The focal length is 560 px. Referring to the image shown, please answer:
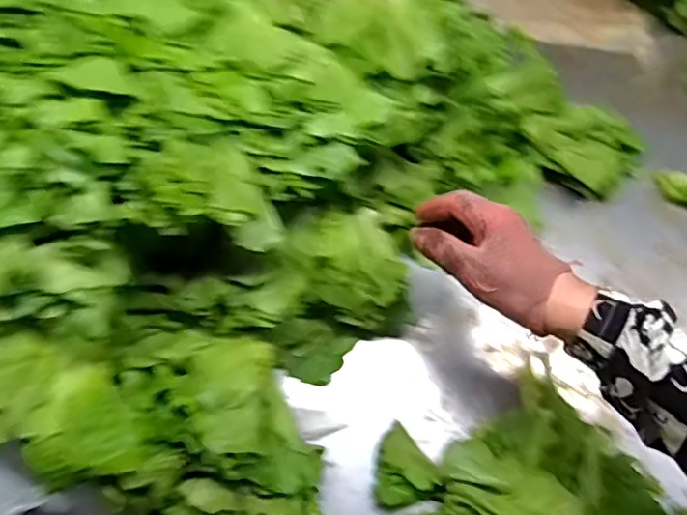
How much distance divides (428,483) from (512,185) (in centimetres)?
30.8

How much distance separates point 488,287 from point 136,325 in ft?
1.003

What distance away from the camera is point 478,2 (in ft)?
2.513

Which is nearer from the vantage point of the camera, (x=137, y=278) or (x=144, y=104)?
(x=144, y=104)

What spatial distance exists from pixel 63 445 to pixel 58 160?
0.683ft

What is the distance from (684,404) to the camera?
1.155 ft

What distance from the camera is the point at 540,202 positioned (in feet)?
2.067

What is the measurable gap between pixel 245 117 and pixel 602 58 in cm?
51.3

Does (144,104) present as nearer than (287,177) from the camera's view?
Yes

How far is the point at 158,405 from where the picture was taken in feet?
1.466

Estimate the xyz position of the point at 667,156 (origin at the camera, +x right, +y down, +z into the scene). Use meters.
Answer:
(0.400, -0.125, 0.682)

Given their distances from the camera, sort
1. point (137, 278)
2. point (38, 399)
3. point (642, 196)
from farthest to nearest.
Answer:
point (642, 196) > point (137, 278) > point (38, 399)

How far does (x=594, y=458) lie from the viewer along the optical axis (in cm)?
50.6

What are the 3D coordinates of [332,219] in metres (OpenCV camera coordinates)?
(-0.009, -0.035, 0.518)

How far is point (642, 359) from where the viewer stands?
35.2 centimetres

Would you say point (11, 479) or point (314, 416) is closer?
point (11, 479)

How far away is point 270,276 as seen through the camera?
0.497 m

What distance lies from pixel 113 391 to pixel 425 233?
272mm

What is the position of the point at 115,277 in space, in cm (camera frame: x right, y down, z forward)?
(-16.7, 1.5, 42.2)

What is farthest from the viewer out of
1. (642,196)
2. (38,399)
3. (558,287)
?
(642,196)

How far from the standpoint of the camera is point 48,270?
0.397 meters

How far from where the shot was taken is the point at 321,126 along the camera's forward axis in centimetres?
45.3

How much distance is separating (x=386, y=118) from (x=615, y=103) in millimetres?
408
